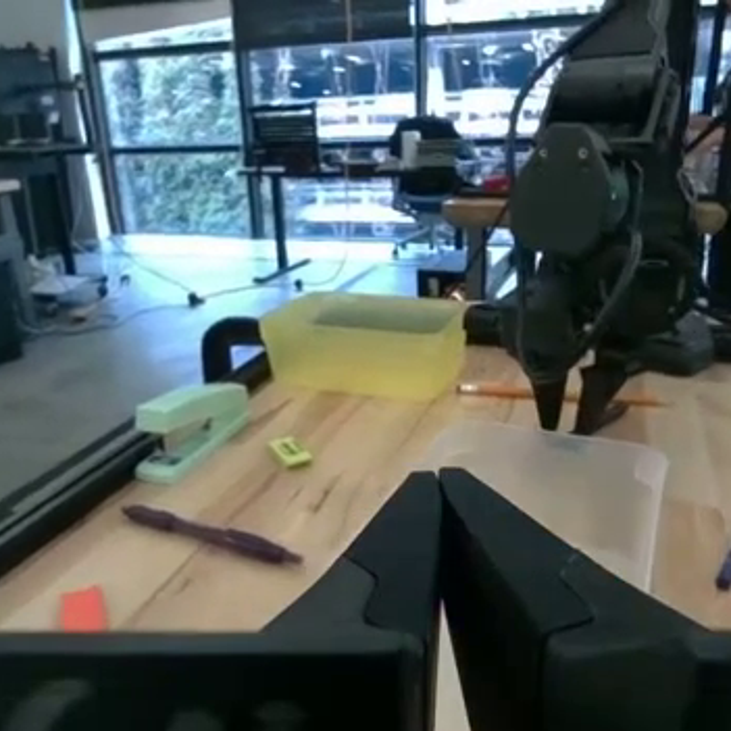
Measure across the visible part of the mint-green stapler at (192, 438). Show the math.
True size ≈ 6.3 cm
Opposite edges: (192, 386), (192, 467)
Size in the image = 467 - 386 = 81 px
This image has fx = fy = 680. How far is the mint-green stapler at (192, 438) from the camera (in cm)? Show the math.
Distance = focal length * true size / size in the image = 680 * 6.3 / 81 = 52.9 cm
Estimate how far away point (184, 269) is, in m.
4.777
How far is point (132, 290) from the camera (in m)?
4.369
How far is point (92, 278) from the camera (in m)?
4.128
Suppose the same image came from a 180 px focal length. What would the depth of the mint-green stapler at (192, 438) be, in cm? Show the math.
Distance = focal length * true size / size in the image = 180 * 6.3 / 81 = 14.0 cm
